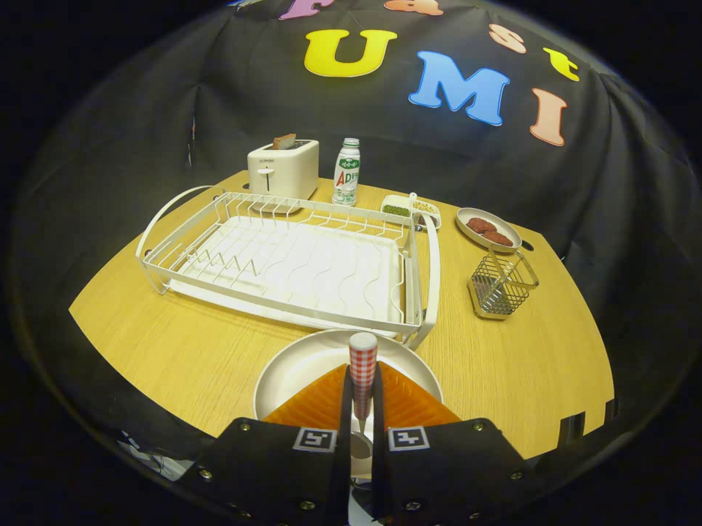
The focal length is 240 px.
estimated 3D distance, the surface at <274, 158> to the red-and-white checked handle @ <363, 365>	0.48 metres
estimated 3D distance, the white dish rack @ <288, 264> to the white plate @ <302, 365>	0.21 metres
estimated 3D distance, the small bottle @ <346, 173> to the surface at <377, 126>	0.37 metres
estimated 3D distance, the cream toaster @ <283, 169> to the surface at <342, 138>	0.42 metres
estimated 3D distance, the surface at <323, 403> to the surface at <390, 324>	0.16 metres
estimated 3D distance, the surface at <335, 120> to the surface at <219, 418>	0.94 metres
